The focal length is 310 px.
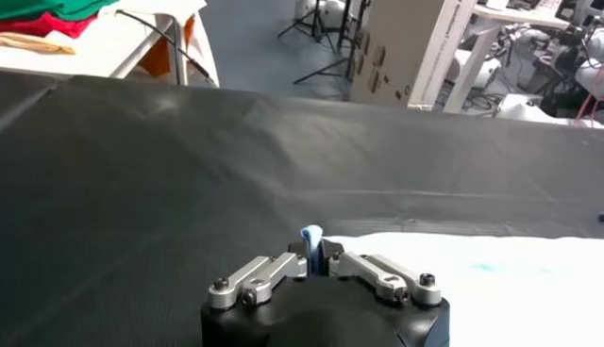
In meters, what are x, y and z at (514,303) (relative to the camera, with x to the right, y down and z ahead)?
(0.150, 0.091, 0.216)

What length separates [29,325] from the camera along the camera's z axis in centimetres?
16.6

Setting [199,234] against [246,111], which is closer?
[199,234]

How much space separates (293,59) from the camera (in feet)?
8.465

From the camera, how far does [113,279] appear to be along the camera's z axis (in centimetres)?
19.1

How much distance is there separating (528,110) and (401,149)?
1.935m

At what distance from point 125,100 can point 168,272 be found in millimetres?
226

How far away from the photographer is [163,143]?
0.954 ft

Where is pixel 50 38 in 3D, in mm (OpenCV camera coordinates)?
(-315, -169, 382)

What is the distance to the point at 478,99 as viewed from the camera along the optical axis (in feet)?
7.987

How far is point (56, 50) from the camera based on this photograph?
0.392 m

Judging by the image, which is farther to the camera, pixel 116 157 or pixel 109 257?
pixel 116 157

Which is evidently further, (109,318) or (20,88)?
(20,88)

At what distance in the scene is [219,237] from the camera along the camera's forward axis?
0.738ft

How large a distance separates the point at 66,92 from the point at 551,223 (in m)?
0.506

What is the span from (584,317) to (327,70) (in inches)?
96.67

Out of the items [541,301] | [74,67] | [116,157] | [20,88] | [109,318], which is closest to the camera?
[109,318]

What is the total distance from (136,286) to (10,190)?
13.4 centimetres

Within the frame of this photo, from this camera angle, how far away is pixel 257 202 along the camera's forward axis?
0.255 meters

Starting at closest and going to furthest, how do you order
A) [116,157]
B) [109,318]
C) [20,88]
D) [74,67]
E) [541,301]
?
[109,318] < [541,301] < [116,157] < [20,88] < [74,67]

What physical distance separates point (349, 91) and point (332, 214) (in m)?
2.130

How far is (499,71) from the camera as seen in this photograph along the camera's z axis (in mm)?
2953

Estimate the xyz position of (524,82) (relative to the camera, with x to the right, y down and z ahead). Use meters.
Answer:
(2.031, -0.840, 2.813)
